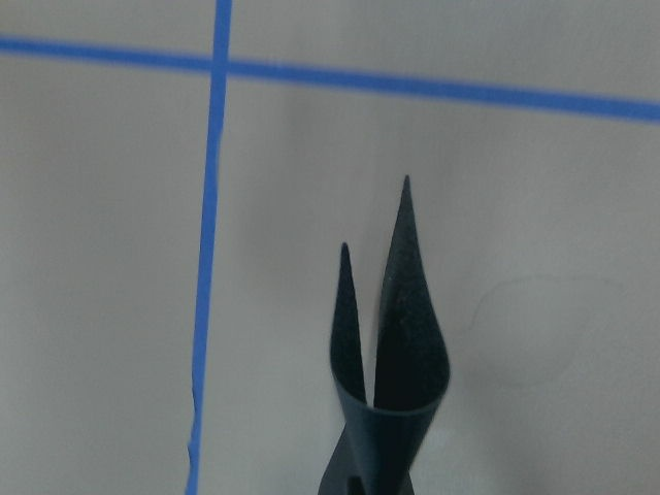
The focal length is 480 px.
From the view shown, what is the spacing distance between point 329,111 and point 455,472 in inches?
9.44

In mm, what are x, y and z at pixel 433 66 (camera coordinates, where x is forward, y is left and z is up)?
(259, -56, 98)

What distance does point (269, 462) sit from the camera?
0.33 metres

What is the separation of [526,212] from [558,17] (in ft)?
0.33

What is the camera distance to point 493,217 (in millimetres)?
269

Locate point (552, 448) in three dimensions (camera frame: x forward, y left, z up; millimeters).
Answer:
(289, -135, -123)

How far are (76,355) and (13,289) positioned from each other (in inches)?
2.66

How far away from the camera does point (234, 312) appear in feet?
1.04

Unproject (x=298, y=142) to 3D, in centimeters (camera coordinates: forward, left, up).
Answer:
(28.4, 1.9, 6.1)

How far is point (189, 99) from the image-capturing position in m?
0.29

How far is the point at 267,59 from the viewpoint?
27.8 cm

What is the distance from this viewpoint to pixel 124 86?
11.82 inches

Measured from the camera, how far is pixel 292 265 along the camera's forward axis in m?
0.30

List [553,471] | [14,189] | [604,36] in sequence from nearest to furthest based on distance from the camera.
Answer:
[604,36] → [553,471] → [14,189]

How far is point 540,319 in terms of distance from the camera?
0.28 meters

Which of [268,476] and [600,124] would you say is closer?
[600,124]

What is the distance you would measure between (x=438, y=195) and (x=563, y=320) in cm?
10.1

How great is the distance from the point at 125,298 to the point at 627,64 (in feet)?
1.09

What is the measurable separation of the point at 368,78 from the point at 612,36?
124 mm

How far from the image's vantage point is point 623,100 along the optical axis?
0.24 meters

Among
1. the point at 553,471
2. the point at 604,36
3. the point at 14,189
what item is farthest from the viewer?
the point at 14,189

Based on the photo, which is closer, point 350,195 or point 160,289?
point 350,195

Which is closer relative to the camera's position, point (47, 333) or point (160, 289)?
point (160, 289)
